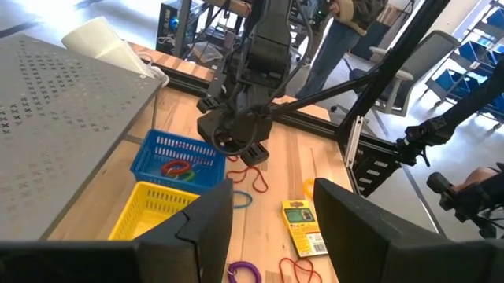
<question>The blue bin @ (167, 146) within 30 centimeters of the fingers' ends?</question>
<answer>No.</answer>
<question>The yellow basket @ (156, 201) within 50 centimeters of the fingers' ends?</question>
<answer>Yes.</answer>
